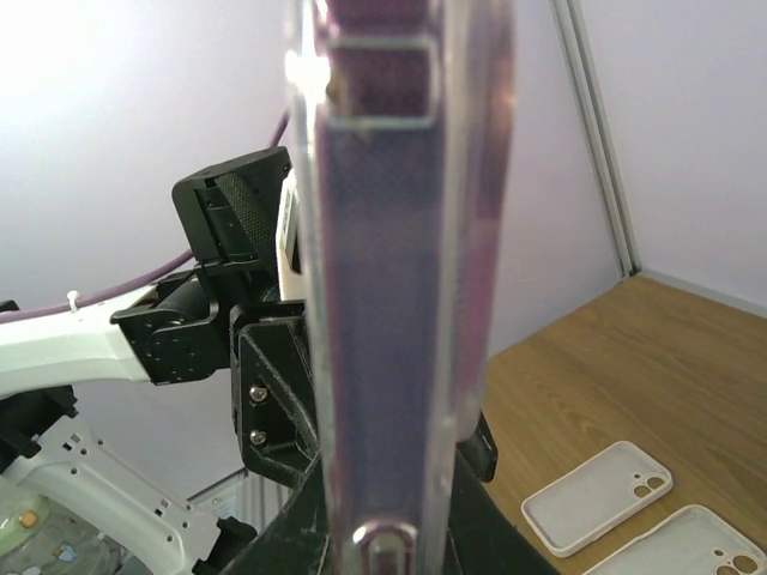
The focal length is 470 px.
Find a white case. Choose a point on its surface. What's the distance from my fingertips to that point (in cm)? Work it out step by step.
Where the fingertips would meet: at (387, 450), depth ≈ 9.6 cm
White case: at (603, 491), depth ≈ 50.6 cm
Forward = object depth - fingertip depth = 50.6 - 9.6 = 41.0 cm
Right of the fingertips ≈ 23.7 cm
Down from the fingertips ≈ 18.8 cm
Straight-line distance = sqrt(forward^2 + right^2 + down^2) = sqrt(41.0^2 + 23.7^2 + 18.8^2) = 51.0 cm
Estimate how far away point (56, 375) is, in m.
0.346
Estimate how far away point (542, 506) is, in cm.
52.1
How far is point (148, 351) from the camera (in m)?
0.309
